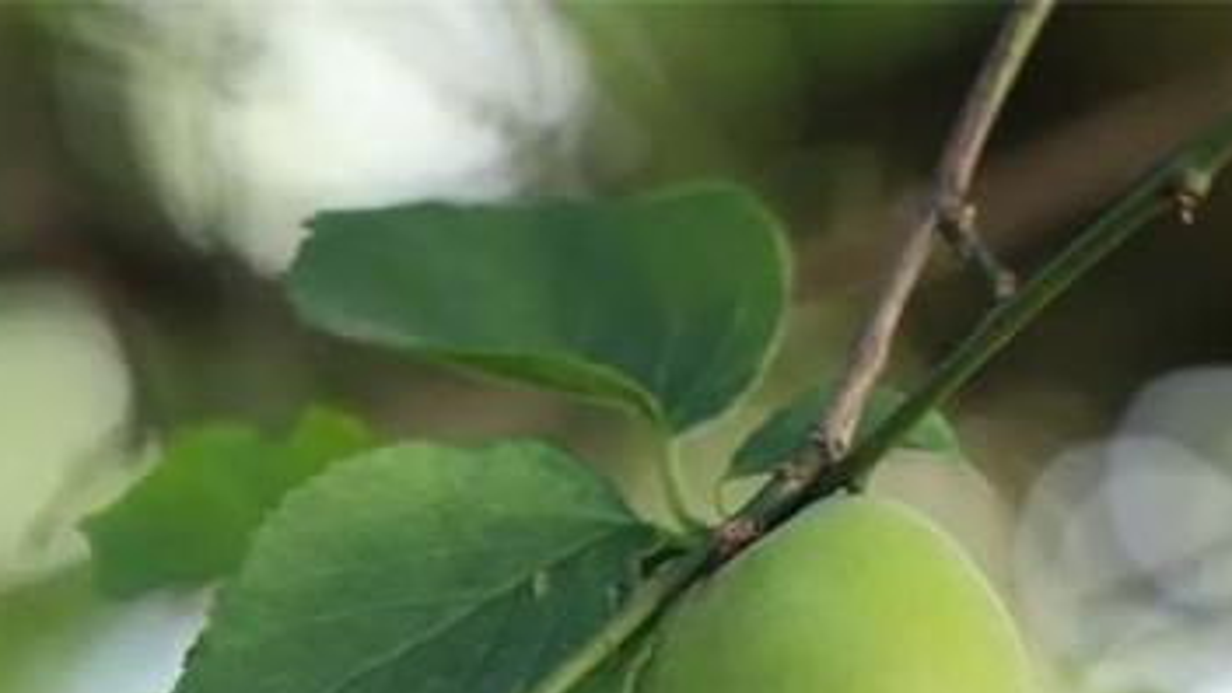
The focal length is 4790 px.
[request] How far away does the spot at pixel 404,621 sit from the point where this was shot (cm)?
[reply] 37.0 centimetres
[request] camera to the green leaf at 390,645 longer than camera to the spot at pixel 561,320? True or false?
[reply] False
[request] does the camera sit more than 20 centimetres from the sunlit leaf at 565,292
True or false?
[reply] True
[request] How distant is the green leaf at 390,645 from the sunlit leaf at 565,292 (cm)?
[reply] 7.1 centimetres
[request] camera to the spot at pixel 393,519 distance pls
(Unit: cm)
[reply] 37.6 centimetres
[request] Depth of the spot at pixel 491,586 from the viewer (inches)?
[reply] 14.7 inches
